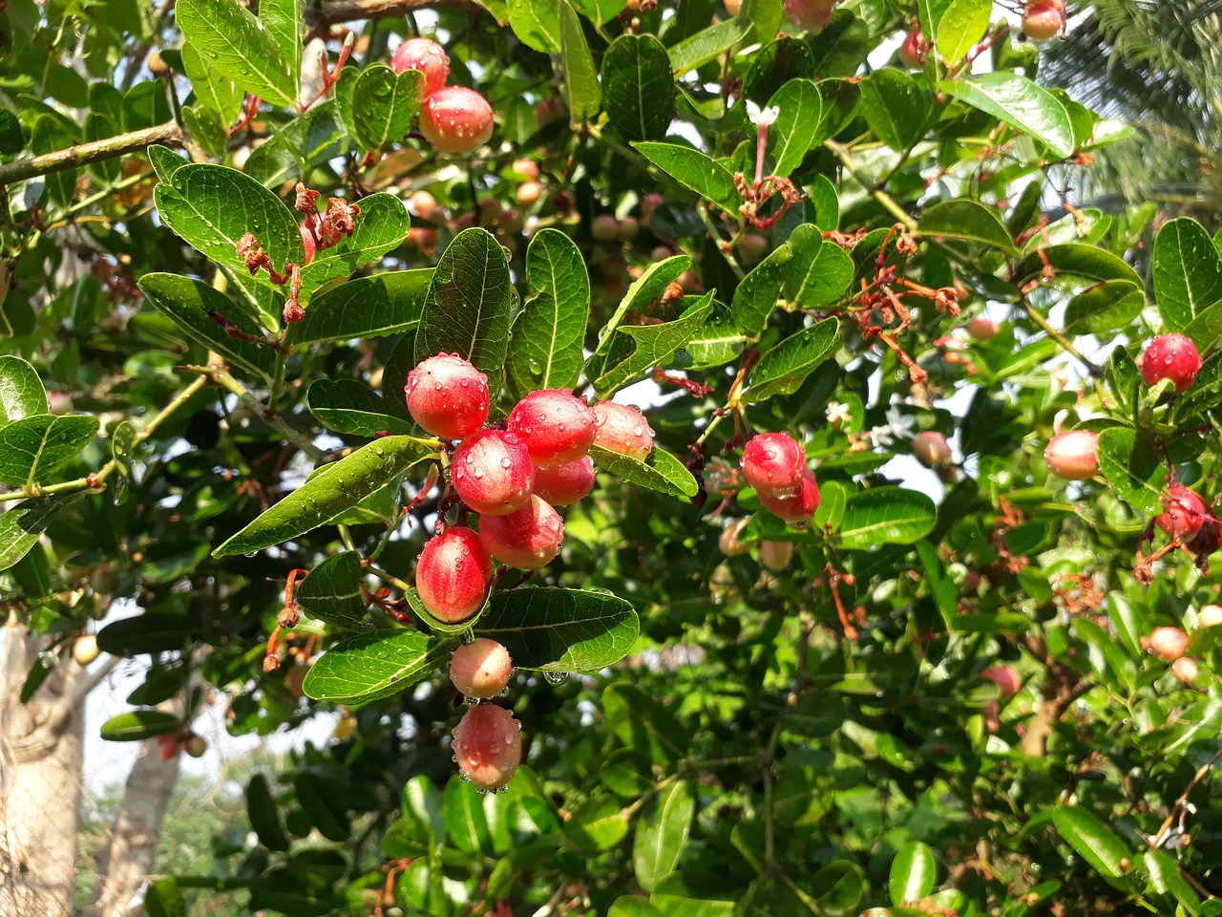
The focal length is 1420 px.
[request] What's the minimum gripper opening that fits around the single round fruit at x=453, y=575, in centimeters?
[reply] 1.7 cm
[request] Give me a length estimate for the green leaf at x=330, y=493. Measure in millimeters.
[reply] 49 mm
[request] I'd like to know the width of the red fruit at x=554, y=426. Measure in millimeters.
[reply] 17 mm
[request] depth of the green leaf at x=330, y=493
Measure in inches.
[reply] 11.2 in
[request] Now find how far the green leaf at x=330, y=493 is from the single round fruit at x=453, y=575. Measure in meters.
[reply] 0.036 m
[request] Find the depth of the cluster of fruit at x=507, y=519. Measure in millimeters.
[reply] 310 mm
